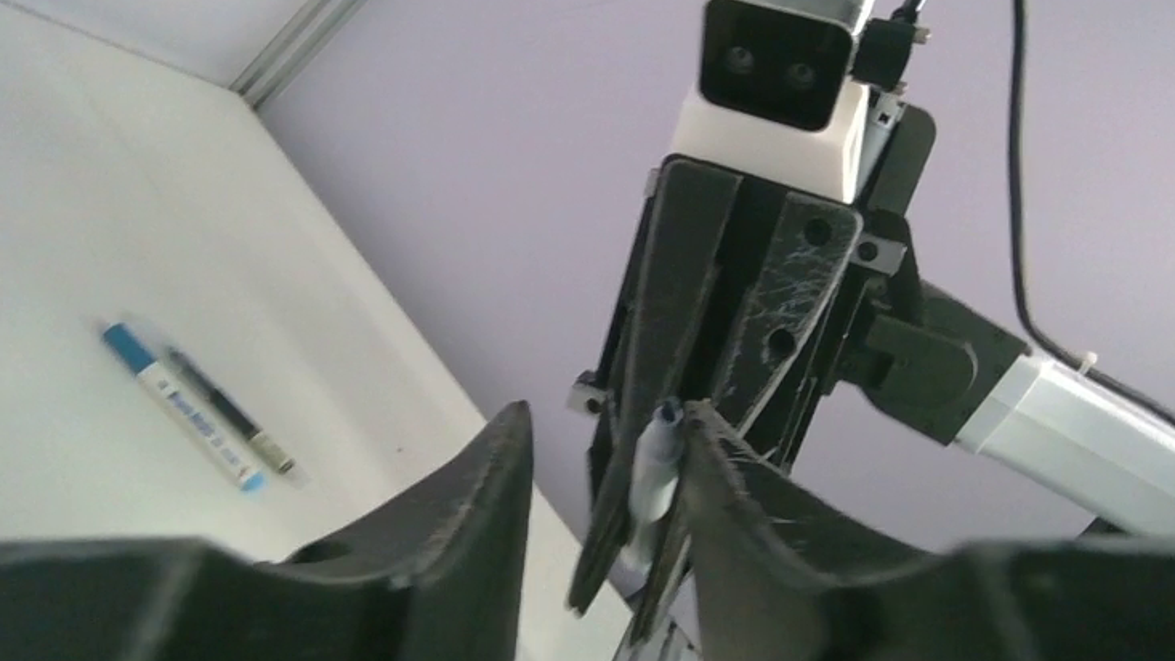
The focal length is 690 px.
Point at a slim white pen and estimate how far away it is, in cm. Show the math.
Position in the image: (151, 374)
Endpoints: (109, 327), (257, 487)
Apparent size = sqrt((257 - 109)^2 + (487 - 327)^2) = 218 px
True size: about 12.3 cm
Distance = focal length * true size / apparent size = 690 * 12.3 / 218 = 38.9 cm
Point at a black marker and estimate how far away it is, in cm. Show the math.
Position in the image: (270, 451)
Endpoints: (167, 350), (289, 471)
Apparent size = sqrt((289 - 167)^2 + (471 - 350)^2) = 172 px
True size: about 10.4 cm
Distance = focal length * true size / apparent size = 690 * 10.4 / 172 = 41.7 cm
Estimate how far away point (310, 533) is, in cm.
41.6
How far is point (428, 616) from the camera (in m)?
0.064
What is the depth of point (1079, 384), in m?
0.308
